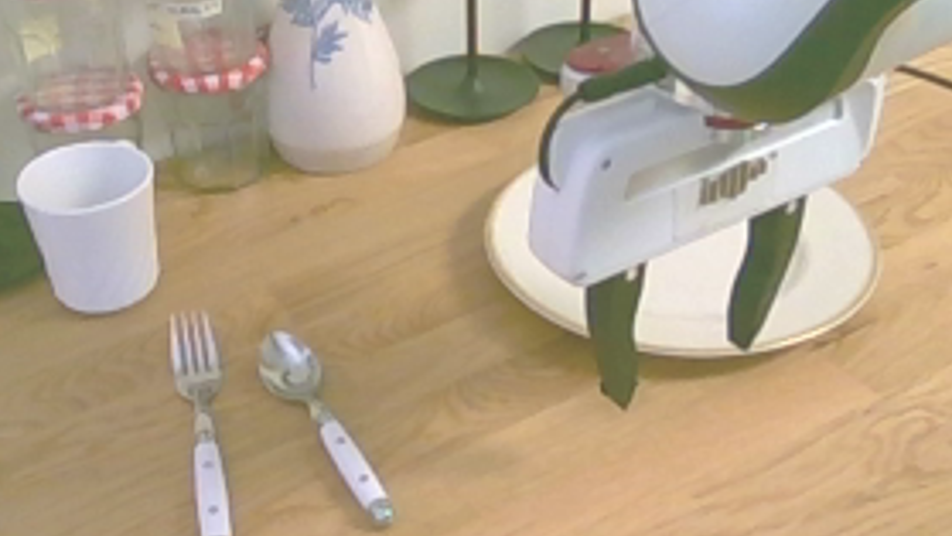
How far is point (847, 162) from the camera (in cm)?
68.0
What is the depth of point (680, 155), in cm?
61.1
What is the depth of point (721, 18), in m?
0.437
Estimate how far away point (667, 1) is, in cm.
45.2
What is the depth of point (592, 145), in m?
0.577
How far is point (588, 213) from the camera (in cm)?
59.1
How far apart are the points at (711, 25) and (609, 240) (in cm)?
17.9
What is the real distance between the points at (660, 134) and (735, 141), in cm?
5.4
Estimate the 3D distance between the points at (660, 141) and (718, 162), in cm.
4.6
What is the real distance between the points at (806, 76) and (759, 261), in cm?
27.6
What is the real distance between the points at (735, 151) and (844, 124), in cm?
7.1
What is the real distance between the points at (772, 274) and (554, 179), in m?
0.173
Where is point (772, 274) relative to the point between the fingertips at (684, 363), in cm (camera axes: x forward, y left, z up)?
-1.5, -4.4, 4.7
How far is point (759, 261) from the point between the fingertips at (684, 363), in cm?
6.7
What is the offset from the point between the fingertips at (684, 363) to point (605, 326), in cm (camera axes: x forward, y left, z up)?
-5.0, 4.8, 2.1
